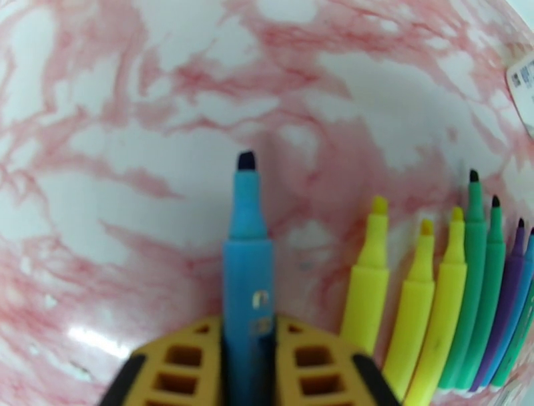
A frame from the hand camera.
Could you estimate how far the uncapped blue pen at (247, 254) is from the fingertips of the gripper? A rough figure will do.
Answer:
4 cm.
